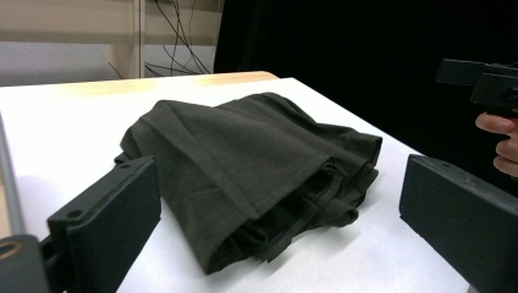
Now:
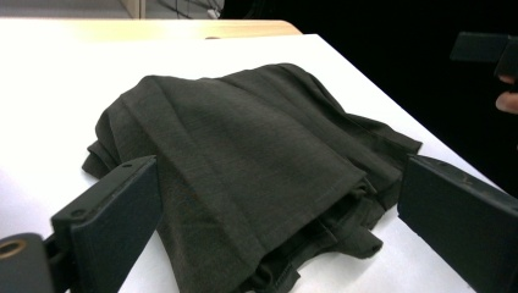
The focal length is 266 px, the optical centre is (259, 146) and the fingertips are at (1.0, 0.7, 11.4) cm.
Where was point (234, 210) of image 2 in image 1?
[231, 186]
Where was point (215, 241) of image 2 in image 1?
[218, 200]
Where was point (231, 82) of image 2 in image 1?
[223, 108]
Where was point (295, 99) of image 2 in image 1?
[274, 115]
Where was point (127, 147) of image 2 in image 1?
[148, 148]
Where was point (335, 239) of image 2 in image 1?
[316, 208]
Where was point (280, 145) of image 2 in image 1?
[263, 140]
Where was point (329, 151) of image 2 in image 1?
[302, 142]
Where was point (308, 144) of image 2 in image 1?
[285, 138]
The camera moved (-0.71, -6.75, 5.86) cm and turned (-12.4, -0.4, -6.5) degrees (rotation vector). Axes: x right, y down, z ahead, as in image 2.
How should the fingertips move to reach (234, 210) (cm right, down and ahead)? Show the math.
Match in image 1: (231, 186)
Lens distortion: small
Without the rotation = (231, 186) rotated by (12.4, 0.4, 6.5) degrees = (232, 125)
Disparity in y = 125 - 210 = -85 px
Pixels from centre = 125 - 146 = -21 px
Depth = (focal length * move down - pixels from centre * move ahead) / disparity = (266 * (-6.75) - (-21) * 5.86) / (-85) = (-1795.5 - (-123.06)) / (-85) = -1672.44 / (-85) = 19.7 cm
Right of the camera = (x - centre x) * depth / focal length = (234 - 259) * 19.7 / 266 = -1.9 cm
Down from the camera = (y - centre y) * depth / focal length = (210 - 146) * 19.7 / 266 = 4.7 cm
Offset = (right, down, depth) - fingertips = (-1.9, 4.7, 19.7) - (1.0, 0.7, 11.4) = (-2.9, 4.0, 8.3) cm
Between the fingers? no
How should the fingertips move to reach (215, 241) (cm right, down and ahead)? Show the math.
Match in image 1: (218, 200)
Lens distortion: small
Without the rotation = (218, 200) rotated by (12.4, 0.4, 6.5) degrees = (218, 137)
Disparity in y = 137 - 241 = -104 px
Pixels from centre = 137 - 146 = -9 px
Depth = (focal length * move down - pixels from centre * move ahead) / disparity = (266 * (-6.75) - (-9) * 5.86) / (-104) = (-1795.5 - (-52.74)) / (-104) = -1742.76 / (-104) = 16.8 cm
Right of the camera = (x - centre x) * depth / focal length = (215 - 259) * 16.8 / 266 = -2.8 cm
Down from the camera = (y - centre y) * depth / focal length = (241 - 146) * 16.8 / 266 = 6.0 cm
Offset = (right, down, depth) - fingertips = (-2.8, 6.0, 16.8) - (1.0, 0.7, 11.4) = (-3.8, 5.3, 5.4) cm
Between the fingers? no
